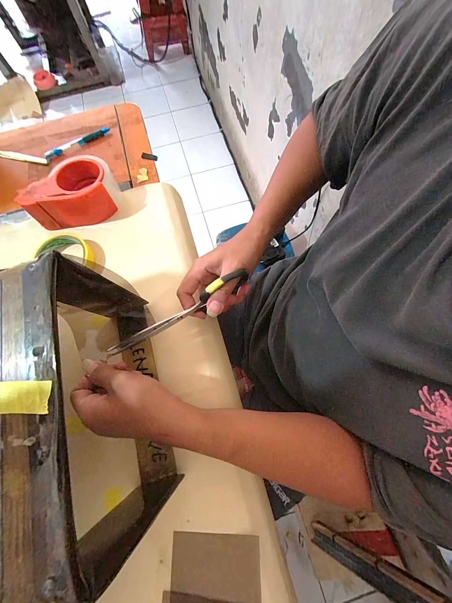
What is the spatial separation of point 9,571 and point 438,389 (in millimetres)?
306

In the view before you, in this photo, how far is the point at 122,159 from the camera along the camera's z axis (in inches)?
17.98

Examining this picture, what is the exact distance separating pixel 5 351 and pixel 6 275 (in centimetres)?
6.2

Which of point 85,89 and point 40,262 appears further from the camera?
point 85,89

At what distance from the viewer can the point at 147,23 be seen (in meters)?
1.81

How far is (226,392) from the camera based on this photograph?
0.33 meters

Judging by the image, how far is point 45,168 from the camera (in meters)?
0.46

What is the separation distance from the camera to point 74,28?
1.71 meters

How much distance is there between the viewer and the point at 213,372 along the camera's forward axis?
0.33m

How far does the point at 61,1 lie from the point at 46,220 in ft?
7.97

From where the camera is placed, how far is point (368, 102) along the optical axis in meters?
0.22

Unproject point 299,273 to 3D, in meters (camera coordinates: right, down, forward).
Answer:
(0.122, -0.047, 0.387)

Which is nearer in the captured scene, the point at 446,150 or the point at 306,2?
the point at 446,150

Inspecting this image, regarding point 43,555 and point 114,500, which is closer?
point 43,555

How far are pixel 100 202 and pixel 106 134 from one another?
0.22m

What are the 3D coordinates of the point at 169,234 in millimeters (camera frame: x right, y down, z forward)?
(-98, -116, 403)

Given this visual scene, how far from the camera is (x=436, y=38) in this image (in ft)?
0.50

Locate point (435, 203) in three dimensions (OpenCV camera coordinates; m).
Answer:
(0.148, -0.069, 0.164)

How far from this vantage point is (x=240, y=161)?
144.3cm

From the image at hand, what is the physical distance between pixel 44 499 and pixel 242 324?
1.338 ft

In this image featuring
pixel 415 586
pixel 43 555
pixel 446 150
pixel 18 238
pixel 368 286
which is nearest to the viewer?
pixel 43 555

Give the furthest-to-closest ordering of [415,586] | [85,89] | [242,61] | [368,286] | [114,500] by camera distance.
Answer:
1. [85,89]
2. [242,61]
3. [415,586]
4. [114,500]
5. [368,286]
